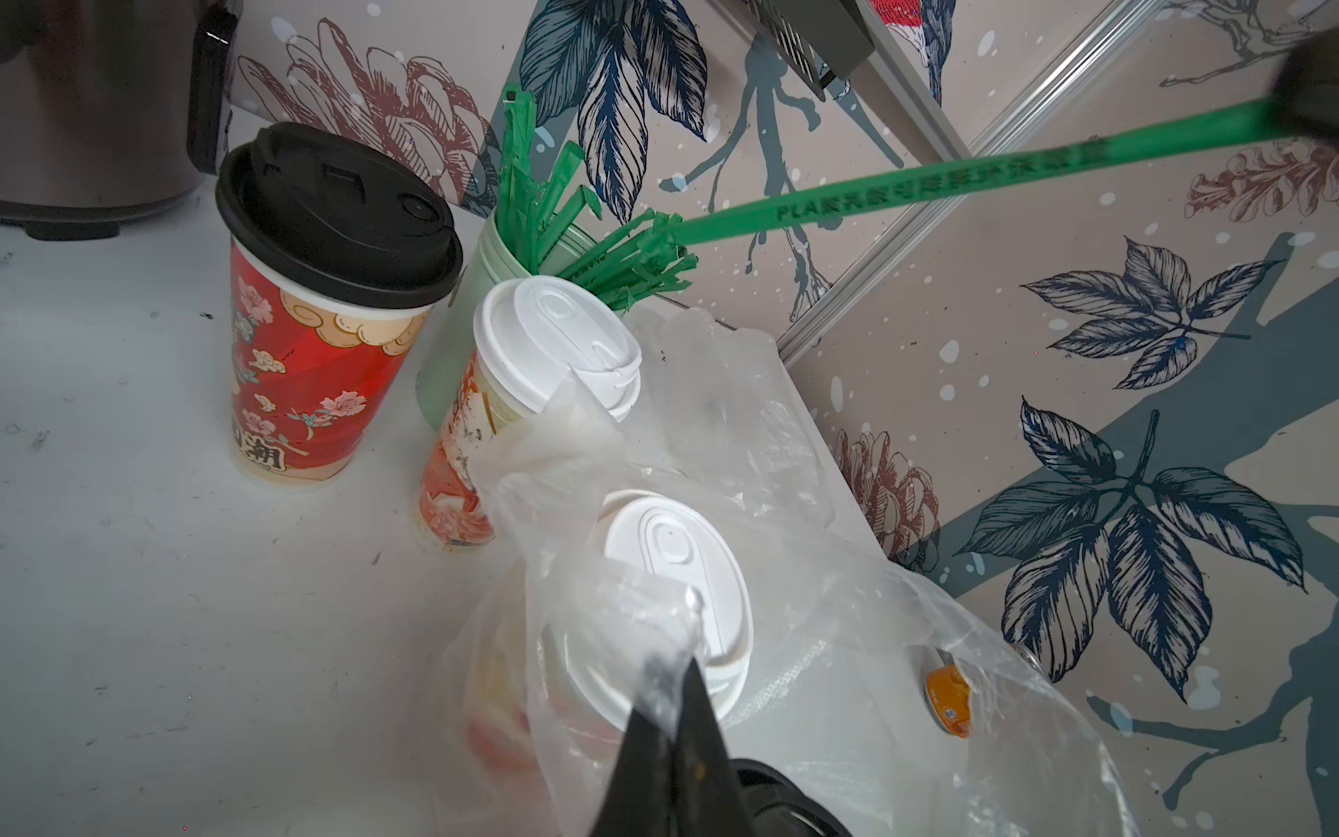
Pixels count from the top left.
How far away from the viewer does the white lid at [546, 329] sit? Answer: It's about 220 millimeters away.
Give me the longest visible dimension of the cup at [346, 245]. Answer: Looks like 154 millimeters.
